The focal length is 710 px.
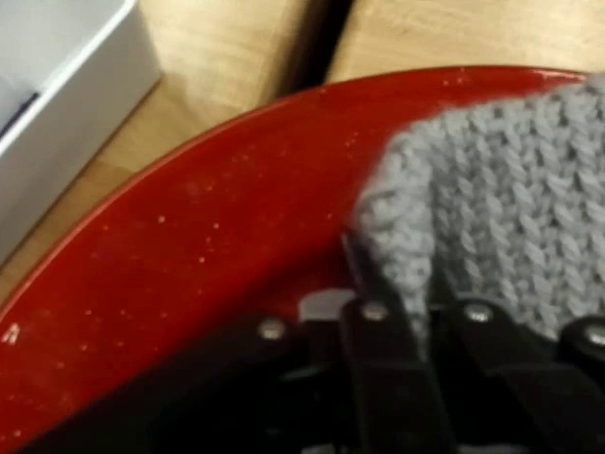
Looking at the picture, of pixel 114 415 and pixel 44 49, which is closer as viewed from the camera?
pixel 114 415

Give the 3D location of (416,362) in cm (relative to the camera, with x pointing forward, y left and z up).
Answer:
(10.4, -1.6, -1.9)

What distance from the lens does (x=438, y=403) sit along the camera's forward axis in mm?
96

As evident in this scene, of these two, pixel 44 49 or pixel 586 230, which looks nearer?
pixel 586 230

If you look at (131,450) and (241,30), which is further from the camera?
(241,30)

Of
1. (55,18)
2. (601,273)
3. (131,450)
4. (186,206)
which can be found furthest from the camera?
(55,18)

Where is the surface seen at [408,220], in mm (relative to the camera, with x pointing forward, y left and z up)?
(147, -21, 1)

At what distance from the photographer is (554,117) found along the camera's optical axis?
0.509 feet

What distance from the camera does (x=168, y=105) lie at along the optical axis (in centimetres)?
20.3

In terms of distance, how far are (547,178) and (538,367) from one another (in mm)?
61

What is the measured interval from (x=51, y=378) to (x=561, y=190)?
119 millimetres

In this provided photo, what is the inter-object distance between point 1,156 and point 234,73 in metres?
0.073

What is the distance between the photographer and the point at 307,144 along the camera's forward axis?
17.2 cm

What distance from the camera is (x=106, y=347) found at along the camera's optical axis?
0.165 metres

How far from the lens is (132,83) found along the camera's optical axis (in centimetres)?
19.0

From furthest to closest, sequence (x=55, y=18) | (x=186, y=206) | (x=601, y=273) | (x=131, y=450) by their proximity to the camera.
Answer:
(x=55, y=18), (x=186, y=206), (x=601, y=273), (x=131, y=450)

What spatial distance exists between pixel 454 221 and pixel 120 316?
0.079 metres

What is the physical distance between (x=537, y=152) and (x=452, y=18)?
0.066 m

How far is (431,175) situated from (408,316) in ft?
0.138

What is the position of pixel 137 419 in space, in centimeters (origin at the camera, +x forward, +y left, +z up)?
(9.5, 2.2, -2.6)

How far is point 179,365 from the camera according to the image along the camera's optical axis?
4.22 inches

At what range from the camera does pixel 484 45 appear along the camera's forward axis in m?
0.201

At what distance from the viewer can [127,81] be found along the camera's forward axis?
0.187 meters
